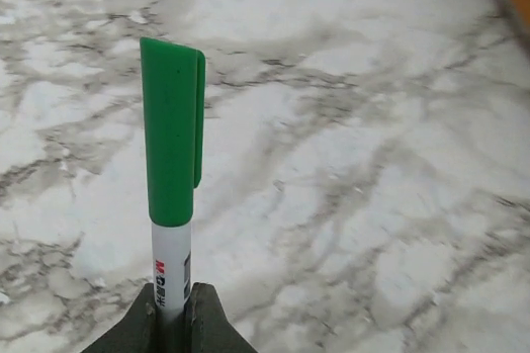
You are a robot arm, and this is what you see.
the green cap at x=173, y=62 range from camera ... 0.09 meters
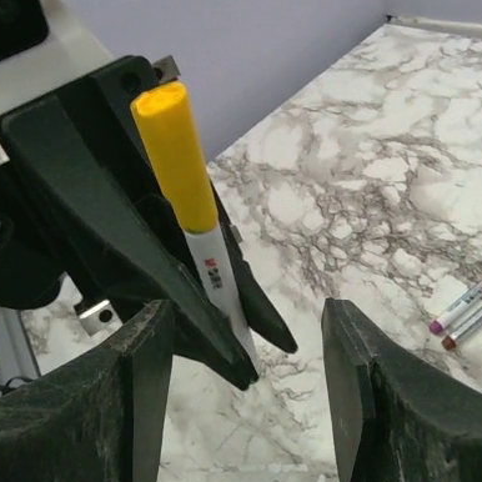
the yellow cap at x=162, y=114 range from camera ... 0.12 meters
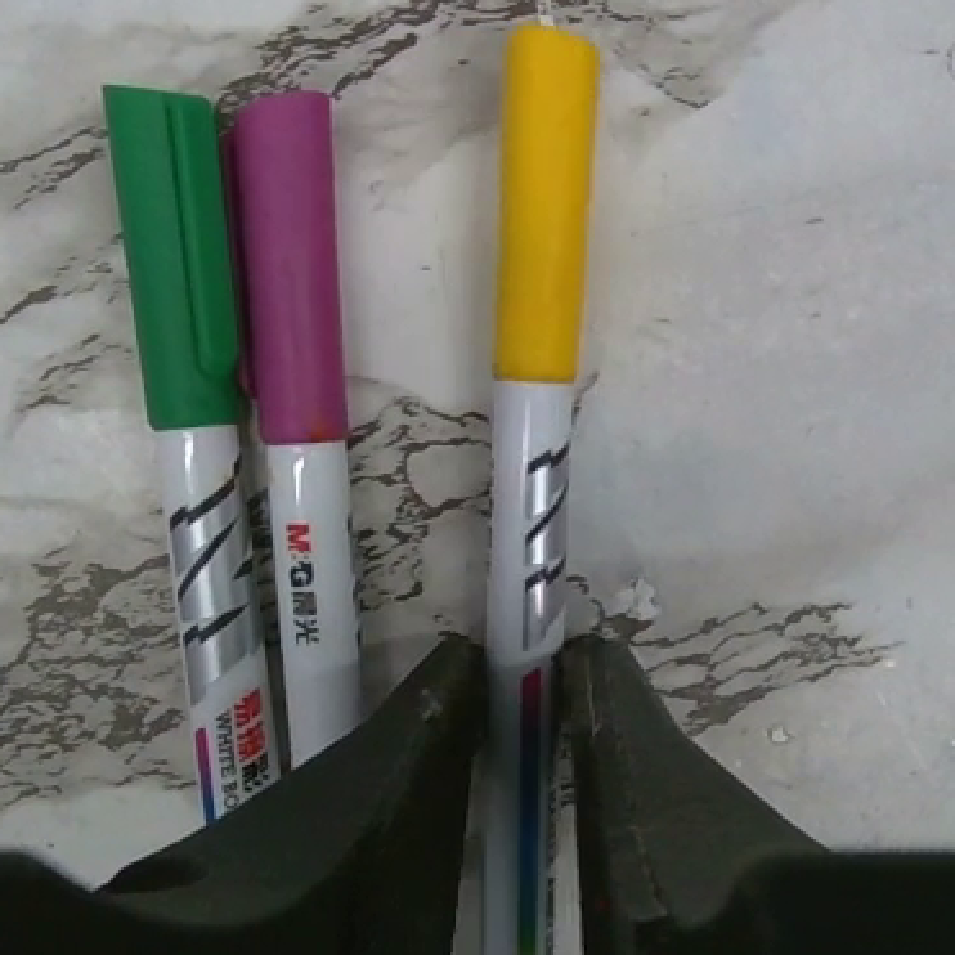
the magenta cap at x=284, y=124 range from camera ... 0.13 meters
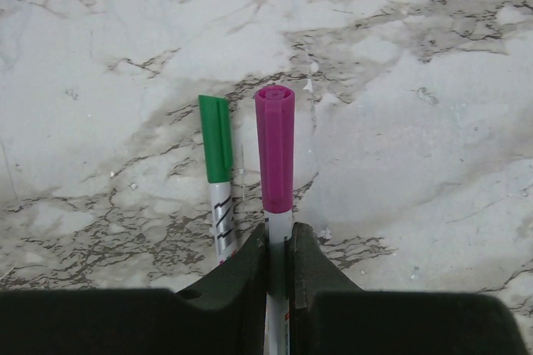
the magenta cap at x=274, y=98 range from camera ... 0.10 meters
